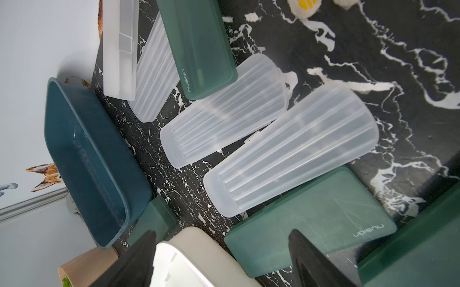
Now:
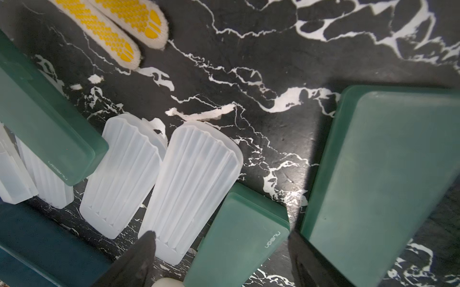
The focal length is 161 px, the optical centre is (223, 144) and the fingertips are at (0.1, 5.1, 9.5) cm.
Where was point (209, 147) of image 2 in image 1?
[340, 118]
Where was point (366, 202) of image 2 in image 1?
out of view
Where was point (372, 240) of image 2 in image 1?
out of view
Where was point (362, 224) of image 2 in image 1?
out of view
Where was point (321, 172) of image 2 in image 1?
out of view
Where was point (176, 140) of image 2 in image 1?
[311, 99]
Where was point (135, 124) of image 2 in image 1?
[271, 71]
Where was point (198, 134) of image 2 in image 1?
[338, 101]
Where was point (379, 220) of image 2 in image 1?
out of view
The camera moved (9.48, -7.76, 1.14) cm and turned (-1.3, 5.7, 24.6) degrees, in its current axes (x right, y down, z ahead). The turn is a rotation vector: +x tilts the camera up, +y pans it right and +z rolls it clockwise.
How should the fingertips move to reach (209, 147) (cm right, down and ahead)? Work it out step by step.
Same point in image 1: (340, 118)
Lens distortion: small
Without the rotation = (340, 118) rotated by (1.3, -5.7, -24.6) degrees = (298, 75)
Shift in x = 298 - 209 = 89 px
Pixels from centre = 298 - 223 = 75 px
Depth = (focal length · move right - pixels from centre · move ahead) / shift = (161 · 9.48 - 75 · 1.14) / 89 = (1526.28 - 85.5) / 89 = 1440.78 / 89 = 16.2 cm
Right of the camera = (x - centre x) · depth / focal length = (209 - 223) · 16.2 / 161 = -1.4 cm
Down from the camera = (y - centre y) · depth / focal length = (147 - 144) · 16.2 / 161 = 0.3 cm
From the fingertips = (right, down, depth) - fingertips = (-1.4, 0.3, 16.2) - (0.1, 5.1, 9.5) = (-1.5, -4.8, 6.7) cm
Between the fingers? no
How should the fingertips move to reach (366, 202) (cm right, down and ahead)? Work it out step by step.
Same point in image 1: out of view, so can't triangulate
Depth ≈ 12.0 cm
Right of the camera ≈ 10.7 cm
Down from the camera ≈ 4.0 cm
From the fingertips = (right, down, depth) - fingertips = (10.7, 4.0, 12.0) - (0.1, 5.1, 9.5) = (10.6, -1.1, 2.5) cm
Between the fingers? no
